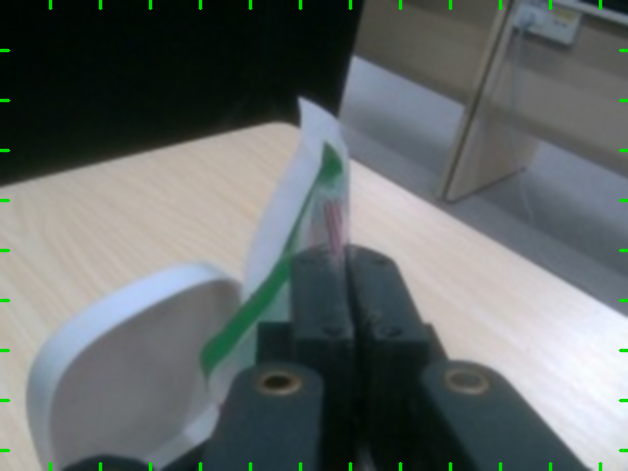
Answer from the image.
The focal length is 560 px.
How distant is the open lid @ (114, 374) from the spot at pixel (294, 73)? Roughly 112.5 cm
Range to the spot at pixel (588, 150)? Roughly 169.9 cm
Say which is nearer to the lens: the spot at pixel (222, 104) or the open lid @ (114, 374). The open lid @ (114, 374)
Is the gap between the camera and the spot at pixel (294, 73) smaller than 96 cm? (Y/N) N
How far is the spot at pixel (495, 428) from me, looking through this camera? Roughly 6.2 cm
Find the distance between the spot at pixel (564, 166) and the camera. Roughly 252.5 cm
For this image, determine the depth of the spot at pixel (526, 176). Roughly 237.8 cm
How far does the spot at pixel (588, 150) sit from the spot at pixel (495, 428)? Roughly 183.7 cm
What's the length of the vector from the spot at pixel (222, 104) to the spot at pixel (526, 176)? Roughly 167.5 cm
